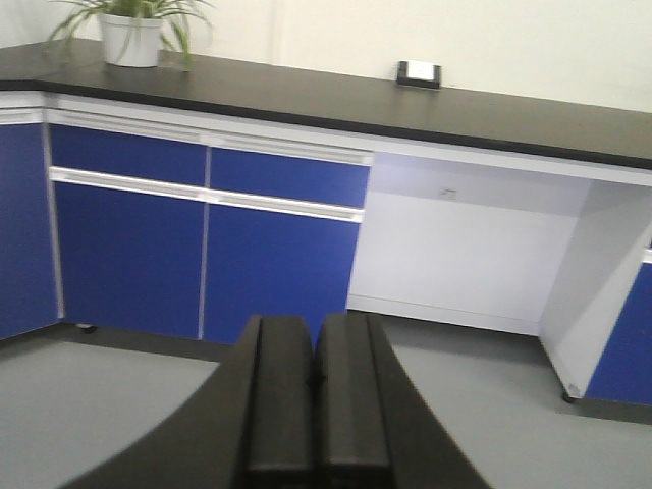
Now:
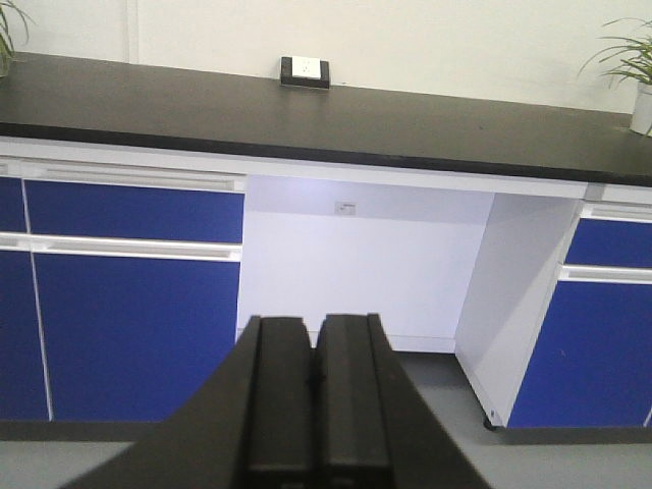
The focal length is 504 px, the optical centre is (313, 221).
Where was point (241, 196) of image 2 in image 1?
[368, 168]
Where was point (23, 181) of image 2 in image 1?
[209, 148]
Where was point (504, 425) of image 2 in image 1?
[581, 397]
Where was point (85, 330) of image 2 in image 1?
[237, 268]
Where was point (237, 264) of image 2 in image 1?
[358, 225]
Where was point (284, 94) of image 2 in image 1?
[401, 92]
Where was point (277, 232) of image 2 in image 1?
[385, 210]
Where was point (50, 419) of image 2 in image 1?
[199, 336]
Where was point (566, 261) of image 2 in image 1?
[651, 245]
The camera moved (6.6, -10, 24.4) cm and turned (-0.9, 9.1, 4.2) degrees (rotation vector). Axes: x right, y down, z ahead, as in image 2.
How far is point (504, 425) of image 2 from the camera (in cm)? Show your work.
In image 1: (581, 397)
Lens distortion: small
With the camera's turn undone = (581, 397) rotated by (0.9, -9.1, -4.2) degrees = (495, 361)
Parallax in y = 361 - 425 = -64 px
Pixels from centre = 361 - 221 = 140 px
Depth = (focal length × move down - pixels from centre × move ahead) / parallax = (504 × (-10) - 140 × 24.4) / (-64) = (-5040 - 3416) / (-64) = -8456 / (-64) = 132.1 cm
